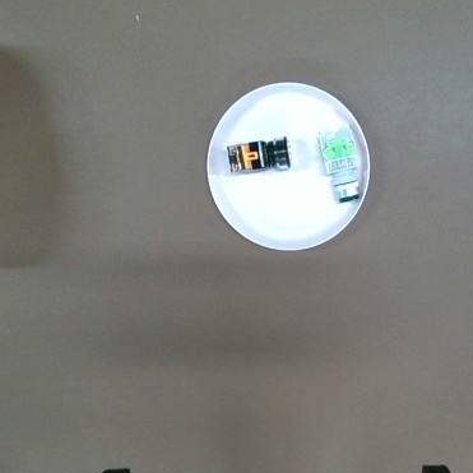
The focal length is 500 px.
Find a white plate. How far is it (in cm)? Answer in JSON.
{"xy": [284, 211], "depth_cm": 57.9}
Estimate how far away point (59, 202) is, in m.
0.598
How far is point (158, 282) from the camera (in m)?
0.614
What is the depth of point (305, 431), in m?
0.650
